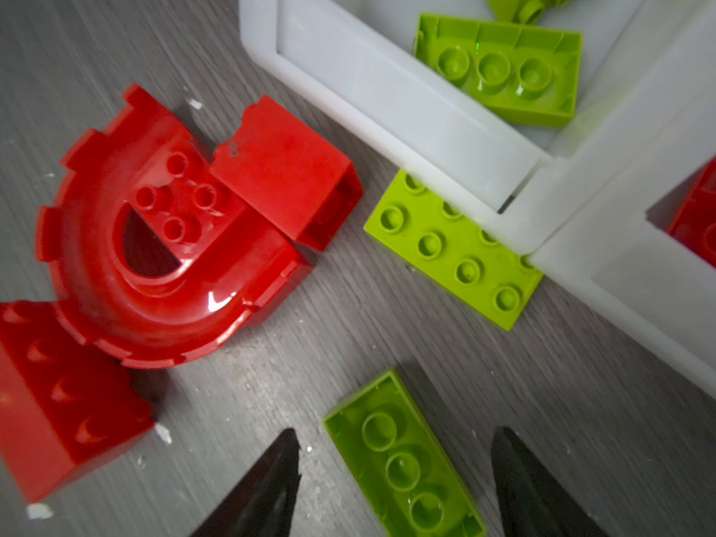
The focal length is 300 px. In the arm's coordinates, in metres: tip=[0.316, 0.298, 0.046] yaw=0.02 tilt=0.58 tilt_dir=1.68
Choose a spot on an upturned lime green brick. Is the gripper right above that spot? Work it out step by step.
Upturned lime green brick: pixel (401, 460)
Spot straight below the gripper: (398, 417)
Gap right in the picture ~ 0.002 m
Gap up in the picture ~ -0.015 m
Picture right, in the arm's axes = (cos(yaw), sin(yaw)) = (cos(0.02), sin(0.02)) = (1.000, 0.020)
Picture up, in the arm's axes = (-sin(yaw), cos(yaw)) = (-0.020, 1.000)
Move = gap right * picture right + gap up * picture up = 0.002 * (1.000, 0.020) + (-0.015) * (-0.020, 1.000) = (0.002, -0.015) m
Target = tip + move = (0.316, 0.298) + (0.002, -0.015) = (0.318, 0.283) m
Distance to move = sqrt(0.002**2 + (-0.015)**2) = 0.015 m
Lined up (within 0.02 m)? 0.015 < 0.02, so yes
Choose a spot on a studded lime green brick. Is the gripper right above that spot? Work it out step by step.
Studded lime green brick: pixel (451, 250)
Spot straight below the gripper: (398, 417)
Gap right in the picture ~ 0.020 m
Gap up in the picture ~ 0.058 m
Picture right, in the arm's axes = (cos(yaw), sin(yaw)) = (cos(0.02), sin(0.02)) = (1.000, 0.020)
Picture up, in the arm's axes = (-sin(yaw), cos(yaw)) = (-0.020, 1.000)
Move = gap right * picture right + gap up * picture up = 0.020 * (1.000, 0.020) + 0.058 * (-0.020, 1.000) = (0.019, 0.058) m
Target = tip + move = (0.316, 0.298) + (0.019, 0.058) = (0.335, 0.356) m
Distance to move = sqrt(0.019**2 + 0.058**2) = 0.061 m
Lined up (within 0.02 m)? 0.061 >= 0.02, so no
